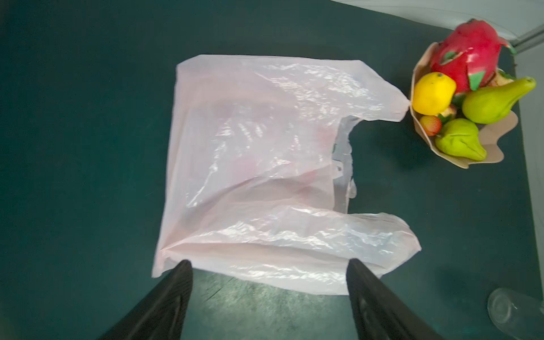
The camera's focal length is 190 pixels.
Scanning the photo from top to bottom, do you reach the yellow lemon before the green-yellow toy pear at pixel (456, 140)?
yes

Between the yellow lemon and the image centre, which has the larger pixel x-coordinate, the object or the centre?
the object

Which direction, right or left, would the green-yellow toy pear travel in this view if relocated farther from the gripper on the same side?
right

